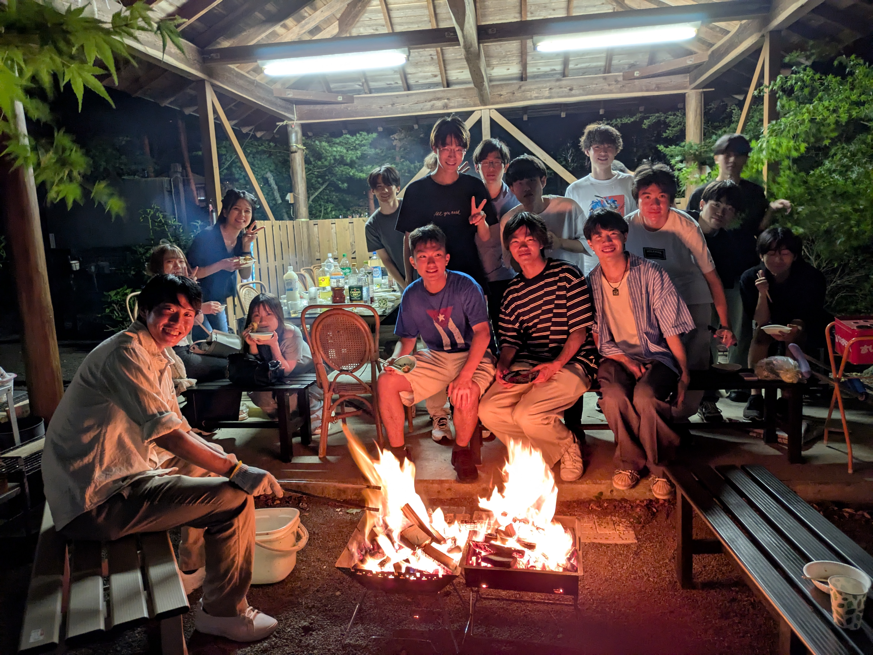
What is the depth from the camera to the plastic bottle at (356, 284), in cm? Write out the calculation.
Edges: (353, 267), (351, 302)
Actual span parallel to the image plane ≈ 25.0 cm
Span in pixels = sqrt((353 - 351)^2 + (302 - 267)^2) = 35 px
Focal length ≈ 630 px
Depth = focal length * actual span / span in pixels = 630 * 25.0 / 35 = 450.0 cm
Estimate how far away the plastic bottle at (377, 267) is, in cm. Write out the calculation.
Edges: (373, 251), (380, 287)
Actual span parallel to the image plane ≈ 30.5 cm
Span in pixels = sqrt((380 - 373)^2 + (287 - 251)^2) = 37 px
Depth = focal length * actual span / span in pixels = 630 * 30.5 / 37 = 519.3 cm
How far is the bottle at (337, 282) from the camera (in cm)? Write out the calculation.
Edges: (336, 264), (338, 303)
Actual span parallel to the image plane ≈ 28.7 cm
Span in pixels = sqrt((338 - 336)^2 + (303 - 264)^2) = 39 px
Depth = focal length * actual span / span in pixels = 630 * 28.7 / 39 = 463.6 cm
